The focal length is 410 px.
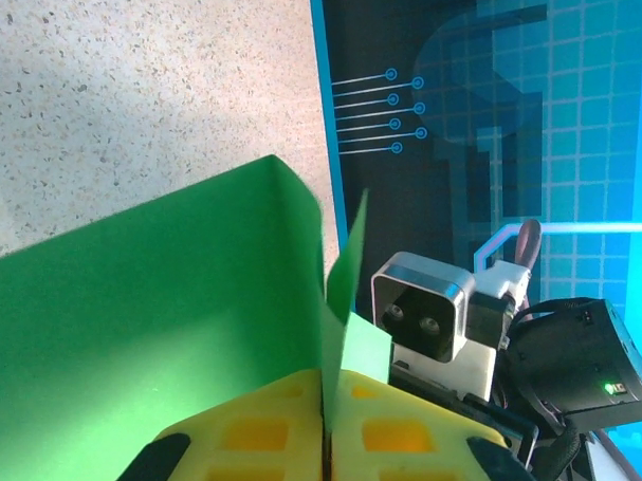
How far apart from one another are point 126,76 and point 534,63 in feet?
1.714

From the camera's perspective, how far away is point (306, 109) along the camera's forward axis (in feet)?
1.816

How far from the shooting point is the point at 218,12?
378 mm

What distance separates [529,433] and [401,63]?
1.850 ft

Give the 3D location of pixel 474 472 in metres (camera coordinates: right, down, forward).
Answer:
(0.020, 0.030, 0.053)

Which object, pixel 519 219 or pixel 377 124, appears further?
pixel 377 124

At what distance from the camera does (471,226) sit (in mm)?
647

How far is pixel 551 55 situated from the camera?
54.6 centimetres

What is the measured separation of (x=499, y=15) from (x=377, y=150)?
0.821ft

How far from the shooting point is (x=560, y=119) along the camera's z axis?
0.562 meters

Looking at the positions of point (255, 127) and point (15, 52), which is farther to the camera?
point (255, 127)

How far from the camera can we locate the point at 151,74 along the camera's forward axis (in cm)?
30.4

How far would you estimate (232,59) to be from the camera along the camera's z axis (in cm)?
39.8

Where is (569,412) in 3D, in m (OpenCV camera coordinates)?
(0.140, 0.097, 0.230)

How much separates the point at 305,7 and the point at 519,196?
40.7 cm

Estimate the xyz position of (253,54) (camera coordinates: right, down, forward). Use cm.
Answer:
(-7.2, -19.7, 43.3)

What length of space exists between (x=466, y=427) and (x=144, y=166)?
0.952ft

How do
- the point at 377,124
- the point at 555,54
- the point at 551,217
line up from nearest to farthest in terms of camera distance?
the point at 555,54, the point at 551,217, the point at 377,124

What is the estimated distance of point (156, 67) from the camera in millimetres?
308

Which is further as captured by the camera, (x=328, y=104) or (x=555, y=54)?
(x=328, y=104)

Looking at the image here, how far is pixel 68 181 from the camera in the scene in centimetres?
24.3

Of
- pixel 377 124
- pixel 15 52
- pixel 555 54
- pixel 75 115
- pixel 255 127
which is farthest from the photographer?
pixel 377 124

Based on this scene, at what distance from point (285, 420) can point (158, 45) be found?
1.061 ft
